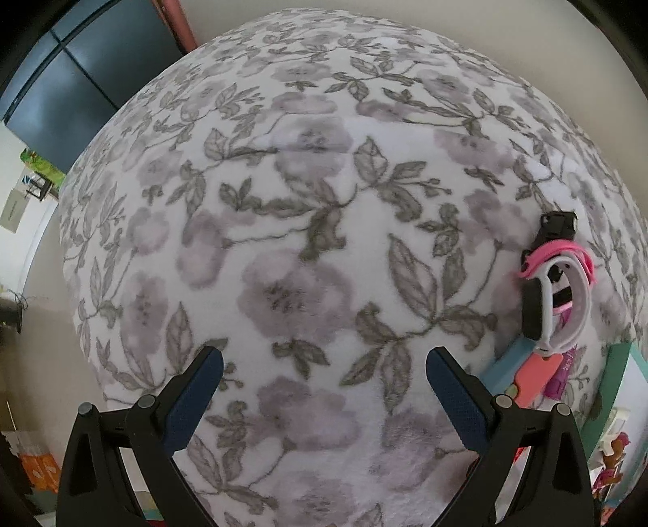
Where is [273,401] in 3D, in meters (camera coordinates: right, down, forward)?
(-0.030, 0.077, 0.140)

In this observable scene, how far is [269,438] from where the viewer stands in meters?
0.13

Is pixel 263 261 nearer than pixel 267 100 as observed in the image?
Yes

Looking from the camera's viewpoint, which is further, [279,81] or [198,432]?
[279,81]

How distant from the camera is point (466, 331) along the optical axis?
137 millimetres

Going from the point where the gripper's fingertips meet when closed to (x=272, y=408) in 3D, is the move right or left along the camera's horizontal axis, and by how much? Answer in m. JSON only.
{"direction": "left", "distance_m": 0.031}

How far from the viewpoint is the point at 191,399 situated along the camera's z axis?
75 mm

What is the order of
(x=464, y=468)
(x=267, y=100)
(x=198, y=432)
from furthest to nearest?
(x=267, y=100) > (x=198, y=432) > (x=464, y=468)

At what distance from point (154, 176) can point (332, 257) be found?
211 mm

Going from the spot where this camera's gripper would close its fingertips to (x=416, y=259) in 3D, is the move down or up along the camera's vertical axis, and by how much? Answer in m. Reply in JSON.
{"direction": "up", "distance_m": 0.047}

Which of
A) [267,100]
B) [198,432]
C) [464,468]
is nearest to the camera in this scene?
[464,468]

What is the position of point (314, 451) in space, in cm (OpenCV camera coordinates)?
(-0.6, 10.8, 12.9)

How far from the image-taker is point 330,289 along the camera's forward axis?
153 millimetres

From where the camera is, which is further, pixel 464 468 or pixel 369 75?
pixel 369 75

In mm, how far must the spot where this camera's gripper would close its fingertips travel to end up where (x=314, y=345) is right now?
17

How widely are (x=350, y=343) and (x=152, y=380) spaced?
6.17 inches

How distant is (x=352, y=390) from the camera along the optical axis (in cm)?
13.7

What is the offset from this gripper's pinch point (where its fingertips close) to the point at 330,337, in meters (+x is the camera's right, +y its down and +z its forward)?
(0.005, 0.000, 0.016)

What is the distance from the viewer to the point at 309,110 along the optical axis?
196mm

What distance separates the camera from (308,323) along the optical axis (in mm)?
150

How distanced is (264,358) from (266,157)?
0.507ft

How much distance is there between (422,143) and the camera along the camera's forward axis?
0.16m

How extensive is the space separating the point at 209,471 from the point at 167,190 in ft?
0.80

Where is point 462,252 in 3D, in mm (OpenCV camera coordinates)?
(95, -18, 149)

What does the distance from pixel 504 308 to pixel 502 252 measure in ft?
0.13

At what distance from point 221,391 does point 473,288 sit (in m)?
0.18

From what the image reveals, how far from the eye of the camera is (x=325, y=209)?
0.17 m
